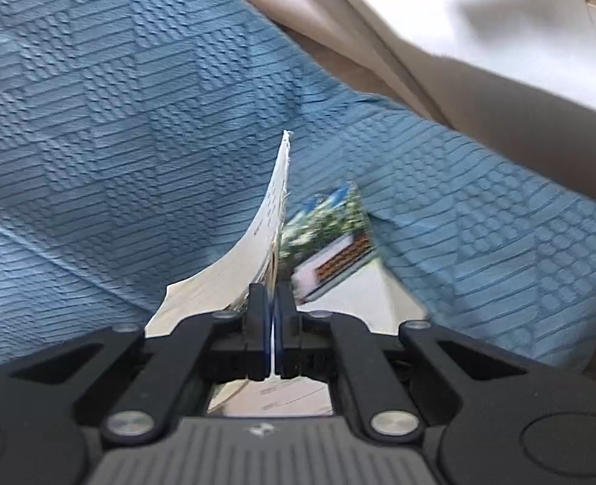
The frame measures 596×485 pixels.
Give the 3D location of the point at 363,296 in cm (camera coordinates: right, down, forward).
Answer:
(5.1, 4.3, 34.7)

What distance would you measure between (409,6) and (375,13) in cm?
9.2

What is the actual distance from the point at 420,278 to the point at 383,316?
0.039 m

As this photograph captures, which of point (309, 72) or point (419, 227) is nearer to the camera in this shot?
point (419, 227)

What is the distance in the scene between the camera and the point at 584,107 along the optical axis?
0.305 metres

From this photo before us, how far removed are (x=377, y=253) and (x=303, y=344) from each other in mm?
272

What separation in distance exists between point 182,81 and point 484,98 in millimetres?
345

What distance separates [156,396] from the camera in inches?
2.49

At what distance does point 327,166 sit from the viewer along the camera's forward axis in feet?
1.487

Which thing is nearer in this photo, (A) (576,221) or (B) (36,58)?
(A) (576,221)

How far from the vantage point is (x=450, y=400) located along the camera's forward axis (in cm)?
6.6

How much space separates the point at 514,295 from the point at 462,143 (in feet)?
0.468

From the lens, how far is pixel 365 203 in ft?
1.296

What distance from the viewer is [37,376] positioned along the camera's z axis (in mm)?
66

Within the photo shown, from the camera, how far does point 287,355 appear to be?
0.310ft

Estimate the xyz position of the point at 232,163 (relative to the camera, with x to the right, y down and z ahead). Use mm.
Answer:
(-73, -88, 488)

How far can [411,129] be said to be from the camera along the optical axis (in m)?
0.392

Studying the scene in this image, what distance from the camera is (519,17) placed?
268mm

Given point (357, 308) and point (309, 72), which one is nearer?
point (357, 308)

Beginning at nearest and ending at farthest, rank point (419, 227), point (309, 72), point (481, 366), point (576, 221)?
1. point (481, 366)
2. point (576, 221)
3. point (419, 227)
4. point (309, 72)

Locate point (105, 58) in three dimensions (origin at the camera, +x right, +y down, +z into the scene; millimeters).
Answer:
(-187, -176, 378)

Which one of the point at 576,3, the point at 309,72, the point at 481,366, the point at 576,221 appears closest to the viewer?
the point at 481,366

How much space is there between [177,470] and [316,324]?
0.056m
